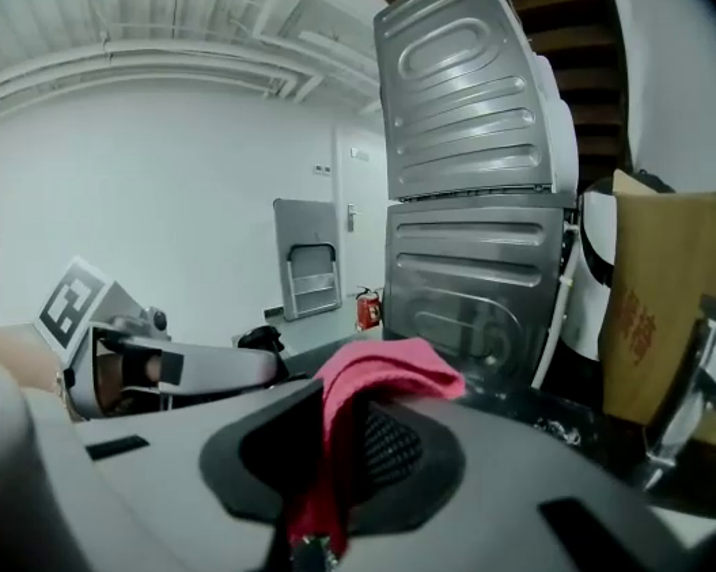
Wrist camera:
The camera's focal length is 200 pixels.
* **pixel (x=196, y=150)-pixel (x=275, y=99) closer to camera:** Pixel (x=196, y=150)
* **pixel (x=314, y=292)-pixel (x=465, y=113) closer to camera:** Pixel (x=465, y=113)
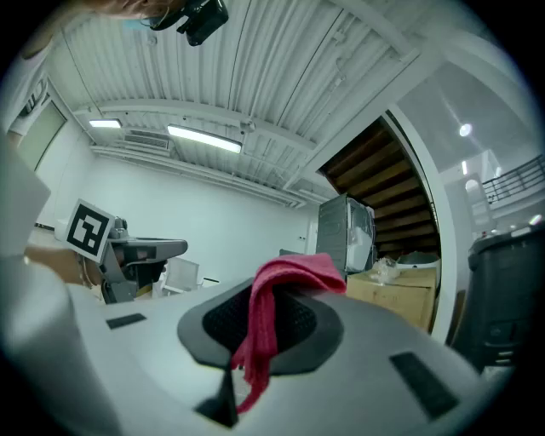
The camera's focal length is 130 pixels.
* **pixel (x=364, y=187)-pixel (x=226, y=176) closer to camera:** Pixel (x=364, y=187)
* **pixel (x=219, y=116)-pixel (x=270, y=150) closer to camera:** Pixel (x=219, y=116)
